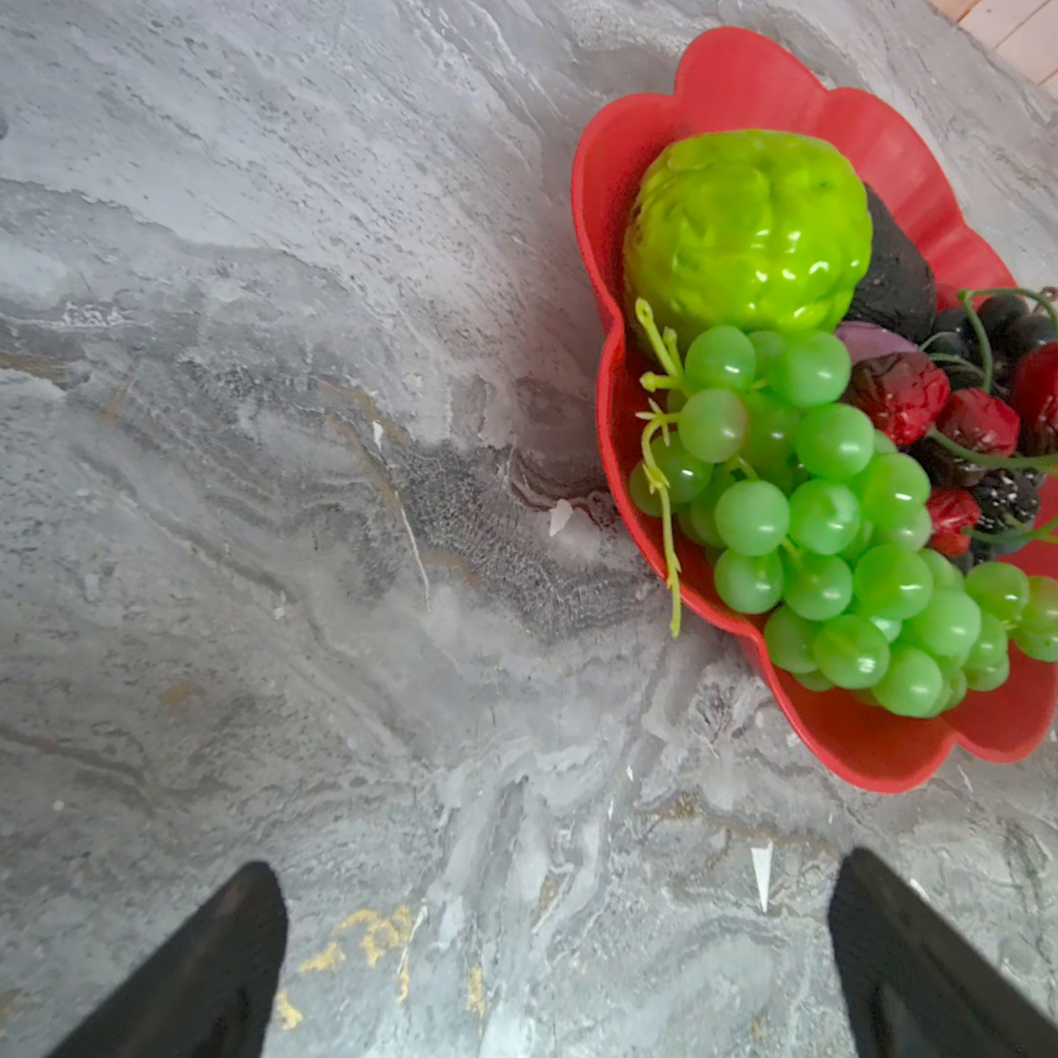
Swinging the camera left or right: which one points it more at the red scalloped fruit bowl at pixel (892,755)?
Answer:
right
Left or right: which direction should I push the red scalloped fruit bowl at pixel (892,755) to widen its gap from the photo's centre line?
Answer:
right
